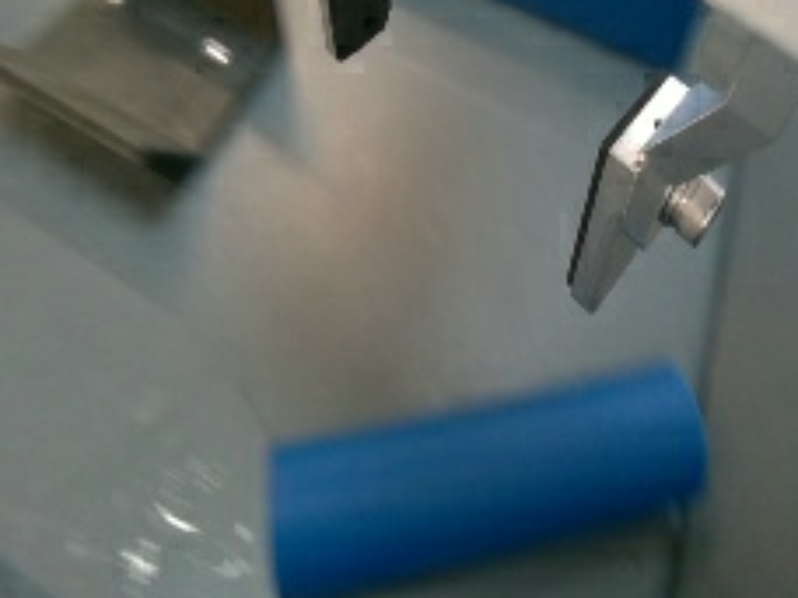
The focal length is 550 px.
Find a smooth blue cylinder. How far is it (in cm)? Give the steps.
Location: (383, 508)
Edges: (275, 529), (706, 434)
Size in pixels = sqrt((706 - 275)**2 + (529 - 434)**2) = 441 px
True size ~ 14.7 cm
Depth = focal length * true size / size in pixels = 550 * 14.7 / 441 = 18.3 cm
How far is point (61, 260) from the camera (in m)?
0.247
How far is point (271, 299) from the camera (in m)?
0.245
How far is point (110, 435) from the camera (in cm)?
21.5
